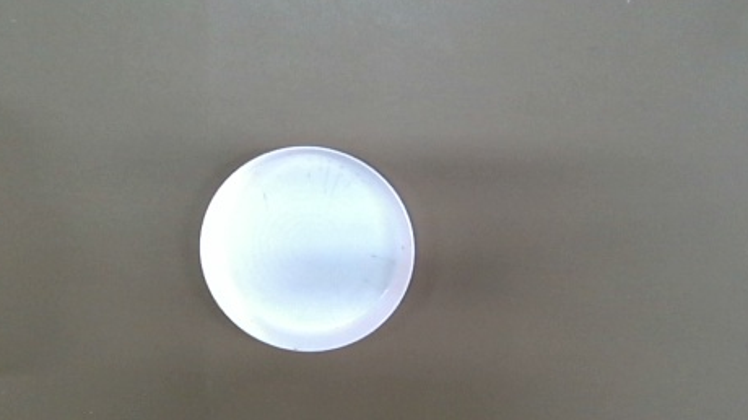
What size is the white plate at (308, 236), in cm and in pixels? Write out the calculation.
Actual size ≈ 18.5 cm
Opposite edges: (200, 249), (413, 249)
Apparent size = 413 - 200 = 213 px
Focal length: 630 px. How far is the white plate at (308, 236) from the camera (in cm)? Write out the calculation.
Depth = focal length * actual size / apparent size = 630 * 18.5 / 213 = 54.7 cm
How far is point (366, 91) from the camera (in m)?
0.53
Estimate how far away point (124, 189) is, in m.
0.55
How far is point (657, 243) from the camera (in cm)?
56.6
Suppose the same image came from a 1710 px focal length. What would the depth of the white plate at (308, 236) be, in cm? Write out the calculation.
Depth = focal length * actual size / apparent size = 1710 * 18.5 / 213 = 148.5 cm
